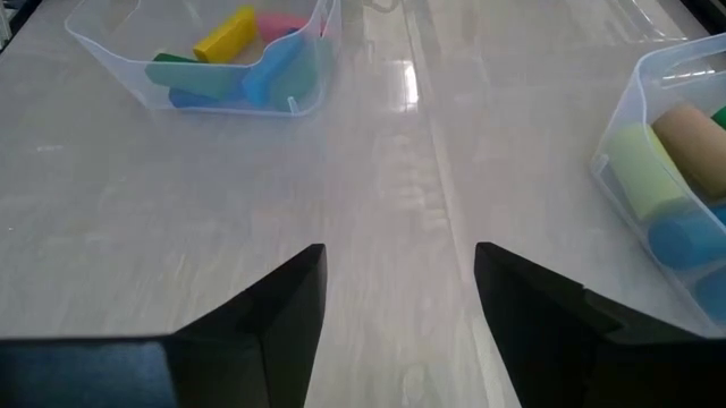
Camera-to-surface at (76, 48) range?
About 41.0 centimetres from the camera.
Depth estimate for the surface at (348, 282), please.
24.0 centimetres from the camera.
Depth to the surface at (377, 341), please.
21.9 centimetres.
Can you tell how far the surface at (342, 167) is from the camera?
Somewhere near 29.0 centimetres.
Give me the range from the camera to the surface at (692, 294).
21.0 centimetres from the camera.
